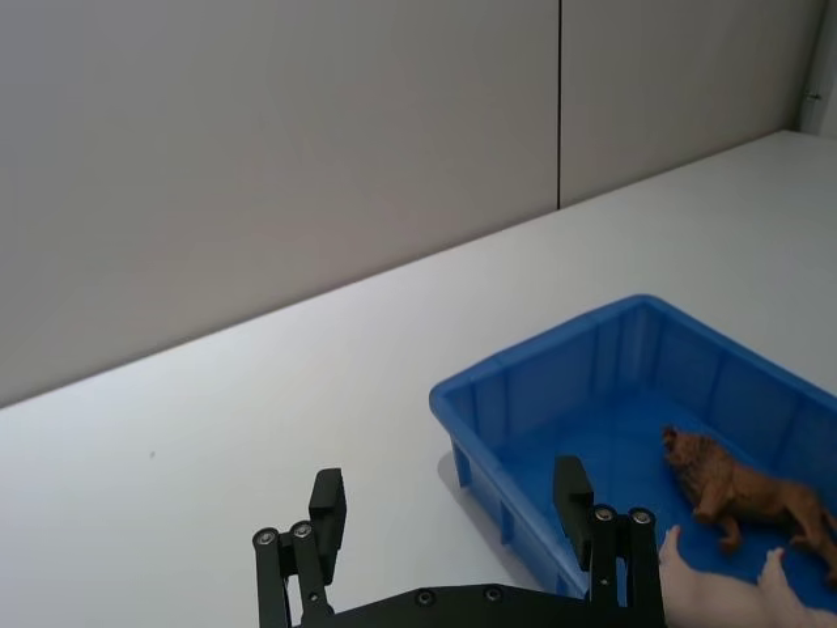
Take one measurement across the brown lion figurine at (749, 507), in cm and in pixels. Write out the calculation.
Physical size: about 4.7 cm
Opposite edges: (727, 552), (766, 475)
Size in pixels = sqrt((766 - 727)^2 + (552 - 475)^2) = 86 px
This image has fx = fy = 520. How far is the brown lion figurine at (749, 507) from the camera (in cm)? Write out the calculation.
Depth = focal length * physical size / size in pixels = 520 * 4.7 / 86 = 28.4 cm
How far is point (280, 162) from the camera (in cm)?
46.4
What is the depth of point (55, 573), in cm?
30.2
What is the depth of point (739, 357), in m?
0.295
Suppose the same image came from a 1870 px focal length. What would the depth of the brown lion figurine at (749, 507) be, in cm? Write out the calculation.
Depth = focal length * physical size / size in pixels = 1870 * 4.7 / 86 = 102.2 cm
